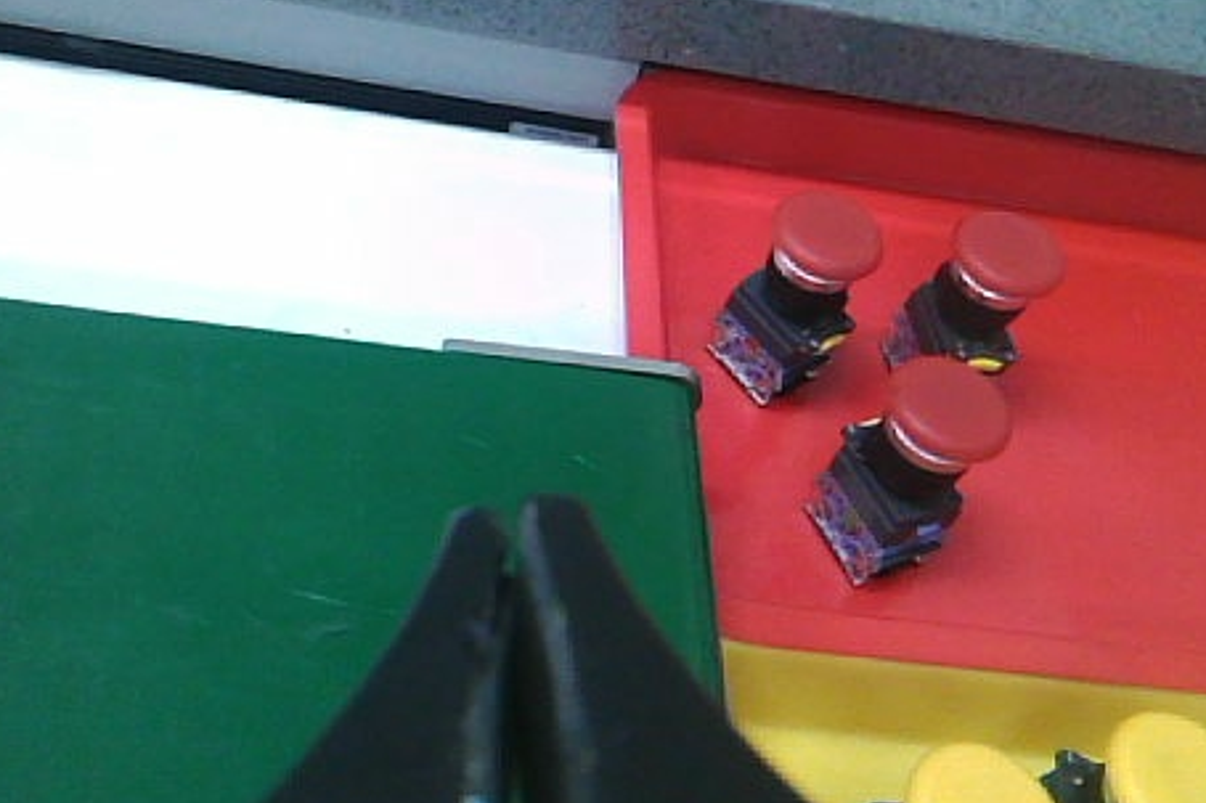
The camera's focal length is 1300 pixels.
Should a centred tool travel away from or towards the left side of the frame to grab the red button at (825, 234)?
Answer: away from
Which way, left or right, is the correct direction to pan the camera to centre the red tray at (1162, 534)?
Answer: right
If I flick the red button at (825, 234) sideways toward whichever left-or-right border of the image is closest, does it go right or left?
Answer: right
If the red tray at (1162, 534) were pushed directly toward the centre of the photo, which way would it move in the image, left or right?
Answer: left
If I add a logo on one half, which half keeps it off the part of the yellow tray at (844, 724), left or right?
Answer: left
